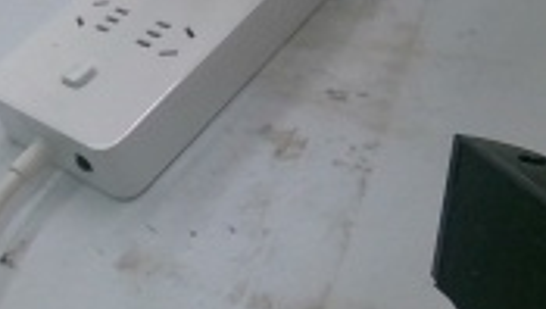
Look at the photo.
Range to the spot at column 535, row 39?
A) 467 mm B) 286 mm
B
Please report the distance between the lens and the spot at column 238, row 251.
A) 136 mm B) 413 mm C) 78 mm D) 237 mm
D
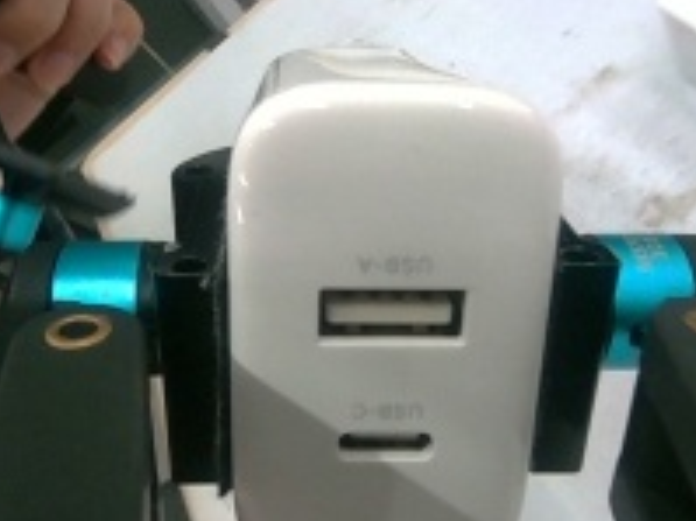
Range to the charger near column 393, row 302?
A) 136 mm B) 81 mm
B
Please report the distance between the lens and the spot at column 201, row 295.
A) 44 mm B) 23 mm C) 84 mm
C
